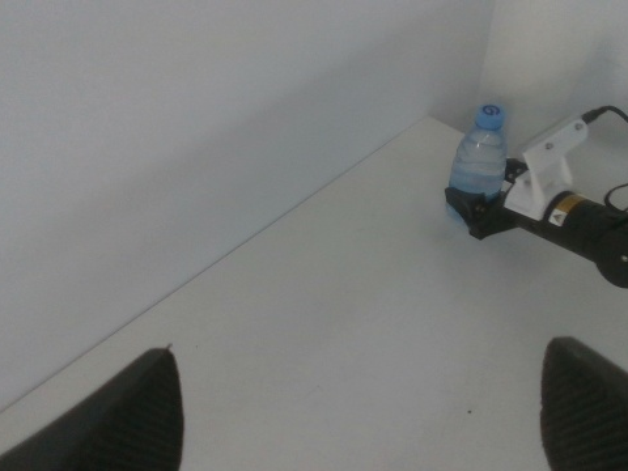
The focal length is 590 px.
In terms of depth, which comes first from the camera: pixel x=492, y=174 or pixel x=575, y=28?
pixel x=492, y=174
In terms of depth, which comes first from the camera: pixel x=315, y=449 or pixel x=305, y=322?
pixel x=315, y=449
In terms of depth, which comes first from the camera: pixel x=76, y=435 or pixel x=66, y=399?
pixel x=76, y=435
